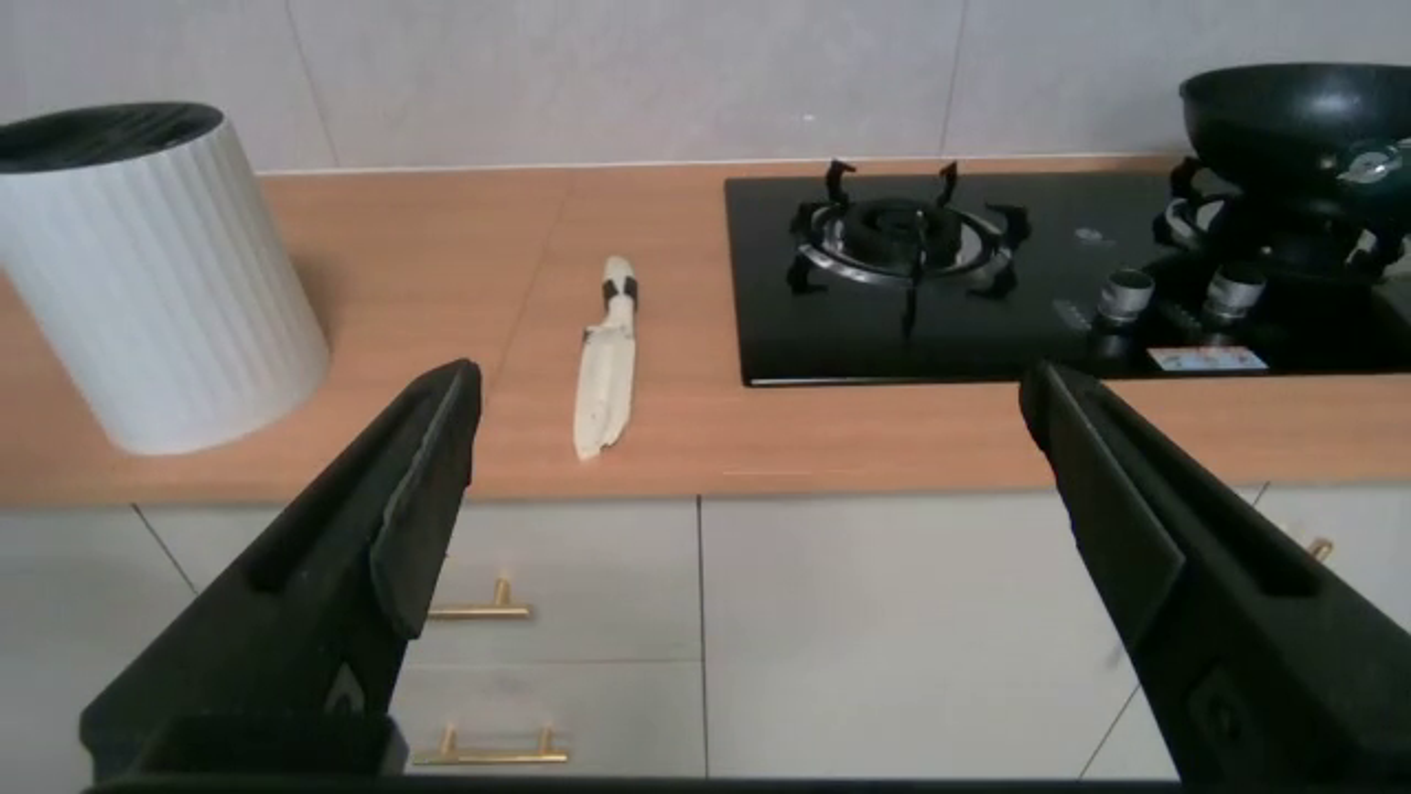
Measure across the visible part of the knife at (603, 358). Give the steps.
True size ≈ 4.5 cm
Edges: (580, 356), (634, 361)
Apparent size = √((634 − 580)² + (361 − 356)²) = 54 px
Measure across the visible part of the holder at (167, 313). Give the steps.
True size ≈ 23.6 cm
Edges: (80, 109), (222, 441)
Apparent size = √((222 − 80)² + (441 − 109)²) = 361 px
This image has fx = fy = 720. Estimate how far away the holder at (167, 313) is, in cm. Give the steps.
Depth = focal length × true size ÷ apparent size = 720 × 23.6 ÷ 361 = 47.1 cm
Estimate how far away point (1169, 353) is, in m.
0.57
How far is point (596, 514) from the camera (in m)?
0.50
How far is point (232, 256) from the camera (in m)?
0.47
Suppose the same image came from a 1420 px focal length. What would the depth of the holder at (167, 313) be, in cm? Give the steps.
Depth = focal length × true size ÷ apparent size = 1420 × 23.6 ÷ 361 = 92.8 cm
